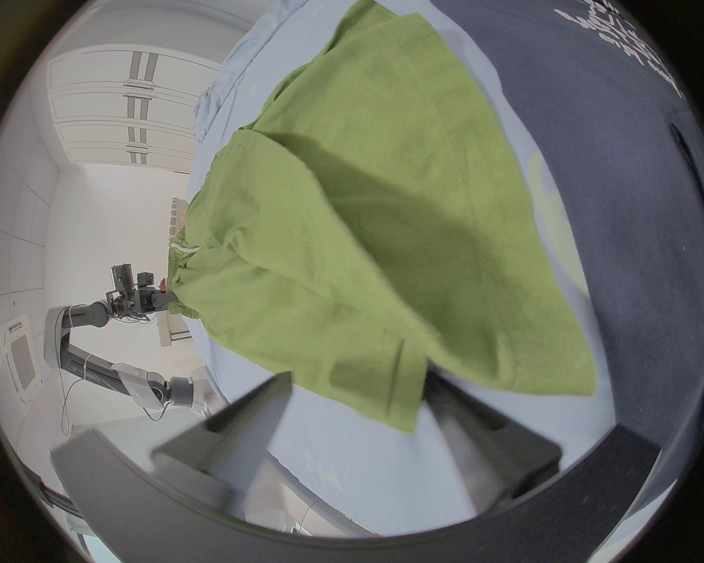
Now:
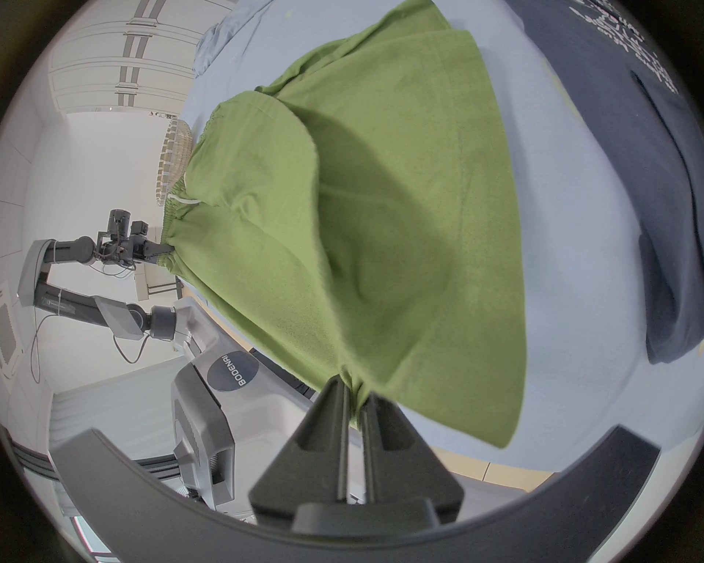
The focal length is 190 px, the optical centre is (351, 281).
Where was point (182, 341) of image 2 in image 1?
[199, 409]
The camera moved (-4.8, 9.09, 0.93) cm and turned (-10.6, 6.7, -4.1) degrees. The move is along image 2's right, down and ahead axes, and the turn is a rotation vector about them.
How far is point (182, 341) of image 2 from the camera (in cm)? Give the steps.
In image 1: (199, 409)
Lens distortion: too large to triangulate
Depth by eye ≈ 31.6 cm
